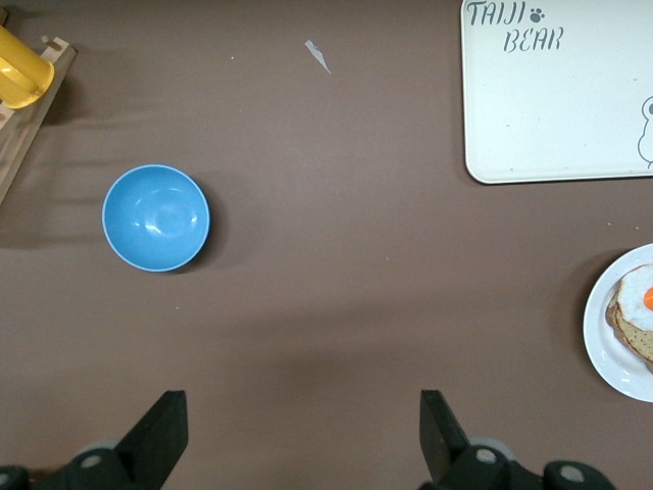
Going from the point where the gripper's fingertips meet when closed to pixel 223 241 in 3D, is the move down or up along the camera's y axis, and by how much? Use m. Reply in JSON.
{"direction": "up", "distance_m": 0.073}

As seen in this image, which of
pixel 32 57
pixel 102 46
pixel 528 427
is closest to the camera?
pixel 32 57

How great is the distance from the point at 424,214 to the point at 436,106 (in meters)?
0.149

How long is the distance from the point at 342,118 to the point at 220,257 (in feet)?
0.834

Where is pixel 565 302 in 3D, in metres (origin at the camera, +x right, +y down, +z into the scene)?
(0.336, 0.076, 0.559)

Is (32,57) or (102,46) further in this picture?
(102,46)

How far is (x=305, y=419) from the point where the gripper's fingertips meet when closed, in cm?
43.9

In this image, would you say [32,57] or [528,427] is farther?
[528,427]

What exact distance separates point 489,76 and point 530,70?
0.187 feet

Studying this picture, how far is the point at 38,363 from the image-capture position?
0.556 metres

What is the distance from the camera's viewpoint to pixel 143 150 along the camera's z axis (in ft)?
1.772

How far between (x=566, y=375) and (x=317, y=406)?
14.21 inches

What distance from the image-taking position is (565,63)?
54.0 centimetres

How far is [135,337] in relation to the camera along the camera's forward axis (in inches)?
21.84

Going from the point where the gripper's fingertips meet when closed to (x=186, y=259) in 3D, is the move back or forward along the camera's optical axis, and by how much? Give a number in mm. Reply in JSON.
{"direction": "forward", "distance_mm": 351}

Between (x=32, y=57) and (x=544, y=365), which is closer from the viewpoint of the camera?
(x=32, y=57)

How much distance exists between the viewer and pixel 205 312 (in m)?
0.554

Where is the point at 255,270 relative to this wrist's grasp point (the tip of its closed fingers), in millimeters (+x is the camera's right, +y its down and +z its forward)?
(-93, -34, 387)

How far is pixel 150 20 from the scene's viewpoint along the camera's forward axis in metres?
0.530

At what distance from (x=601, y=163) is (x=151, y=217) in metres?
0.627

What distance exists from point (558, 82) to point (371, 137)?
0.884ft

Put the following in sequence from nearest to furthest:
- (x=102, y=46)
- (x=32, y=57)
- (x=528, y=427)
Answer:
1. (x=32, y=57)
2. (x=102, y=46)
3. (x=528, y=427)

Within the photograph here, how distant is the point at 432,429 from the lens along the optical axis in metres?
0.131

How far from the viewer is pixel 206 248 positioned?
54.9 cm

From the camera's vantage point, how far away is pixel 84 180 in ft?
1.777

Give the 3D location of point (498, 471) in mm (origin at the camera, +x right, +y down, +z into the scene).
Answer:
(42, 55, 98)

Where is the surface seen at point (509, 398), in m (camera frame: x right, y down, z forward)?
(0.259, 0.215, 0.565)
